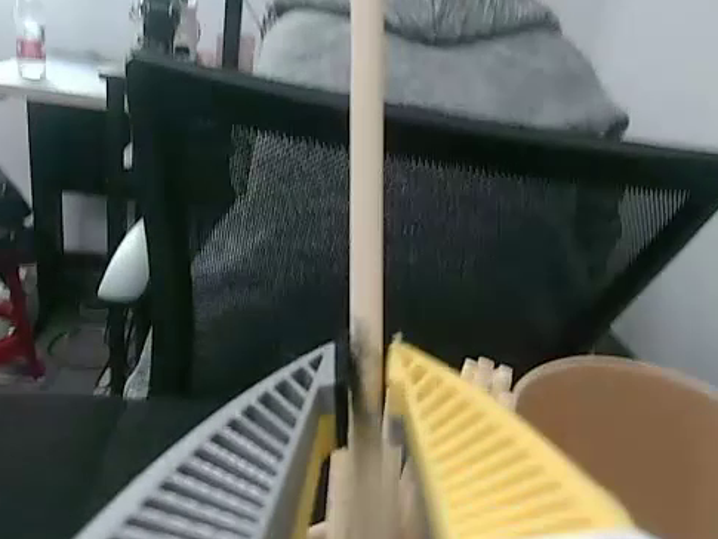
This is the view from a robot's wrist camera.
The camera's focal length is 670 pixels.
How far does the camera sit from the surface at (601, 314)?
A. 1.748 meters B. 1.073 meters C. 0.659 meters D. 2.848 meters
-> C
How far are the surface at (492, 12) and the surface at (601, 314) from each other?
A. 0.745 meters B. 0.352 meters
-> B
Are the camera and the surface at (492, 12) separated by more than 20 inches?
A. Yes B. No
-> A
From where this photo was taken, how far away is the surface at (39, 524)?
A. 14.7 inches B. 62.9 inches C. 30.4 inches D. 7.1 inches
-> A
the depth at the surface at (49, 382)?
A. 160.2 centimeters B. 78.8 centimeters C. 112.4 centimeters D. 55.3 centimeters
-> A
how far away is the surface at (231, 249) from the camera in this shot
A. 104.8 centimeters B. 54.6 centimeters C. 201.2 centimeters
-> B
